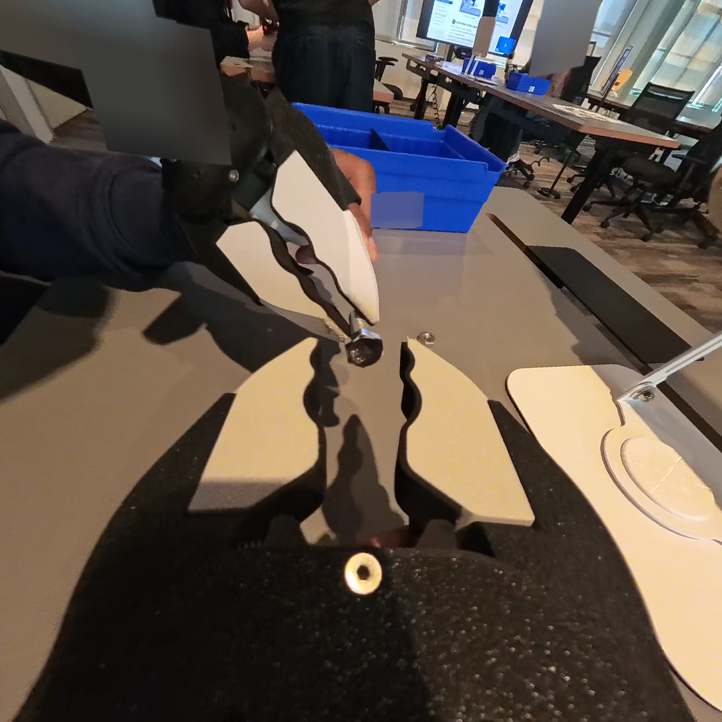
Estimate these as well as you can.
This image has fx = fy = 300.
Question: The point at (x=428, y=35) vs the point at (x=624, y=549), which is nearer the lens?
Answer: The point at (x=624, y=549)

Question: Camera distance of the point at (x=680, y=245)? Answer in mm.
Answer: 2898 mm

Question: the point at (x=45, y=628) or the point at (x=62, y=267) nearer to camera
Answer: The point at (x=45, y=628)

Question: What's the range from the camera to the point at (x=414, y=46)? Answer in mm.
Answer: 4846 mm

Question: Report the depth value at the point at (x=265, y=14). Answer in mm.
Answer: 1199 mm

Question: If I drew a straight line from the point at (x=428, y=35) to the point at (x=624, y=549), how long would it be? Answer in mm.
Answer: 6323 mm

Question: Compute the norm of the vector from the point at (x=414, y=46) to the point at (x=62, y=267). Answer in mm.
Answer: 6819 mm

